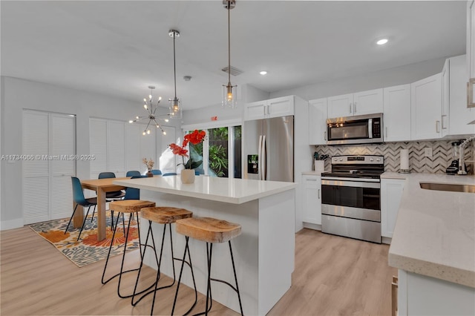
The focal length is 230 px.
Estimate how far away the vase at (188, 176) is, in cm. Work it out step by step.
Opposite edges: (187, 168), (187, 184)
True size ~ 14.5 cm
Apparent size = 184 - 168 = 16 px
Depth = focal length * true size / apparent size = 230 * 14.5 / 16 = 208.4 cm
